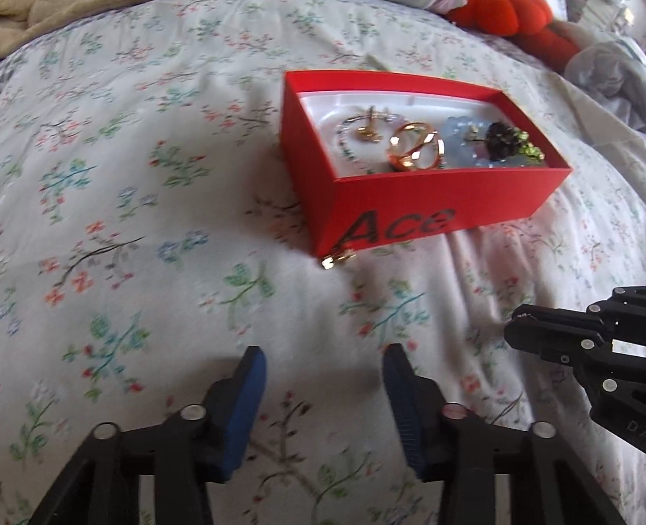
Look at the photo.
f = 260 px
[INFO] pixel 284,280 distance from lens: 146 mm.
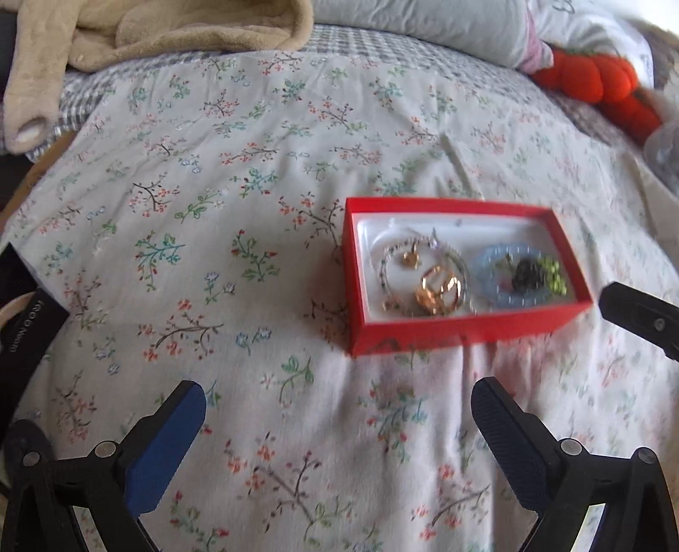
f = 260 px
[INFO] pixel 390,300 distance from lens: 191 mm.
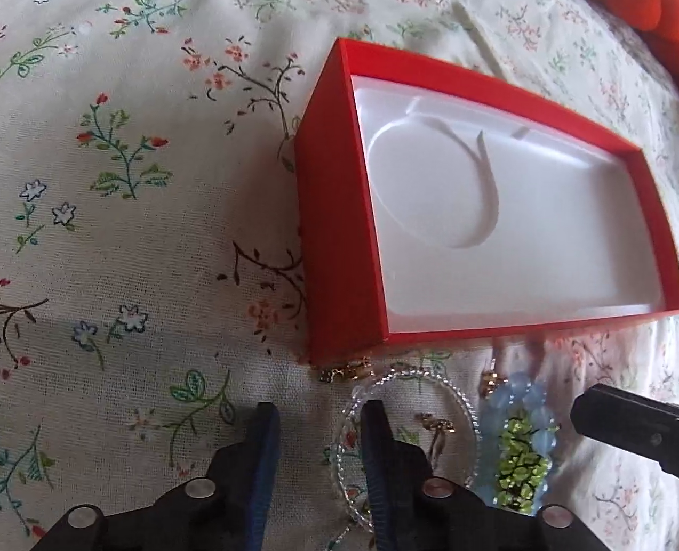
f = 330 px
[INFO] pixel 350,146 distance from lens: 98 mm.
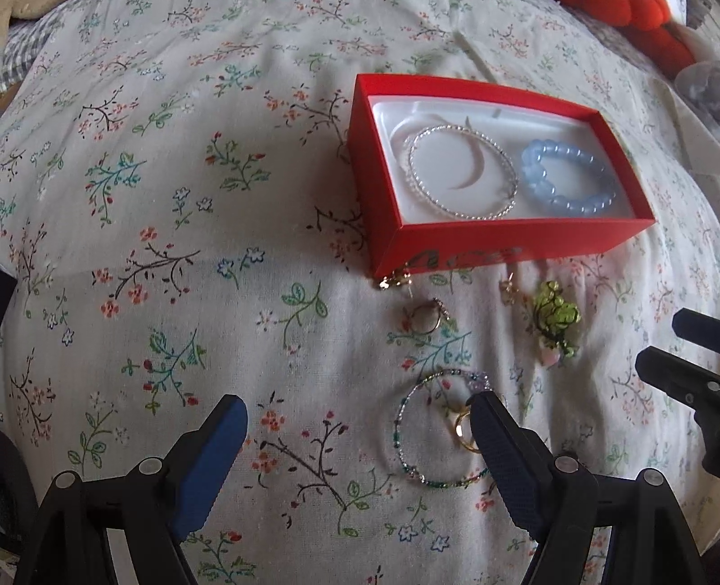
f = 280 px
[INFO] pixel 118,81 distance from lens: 173 mm.
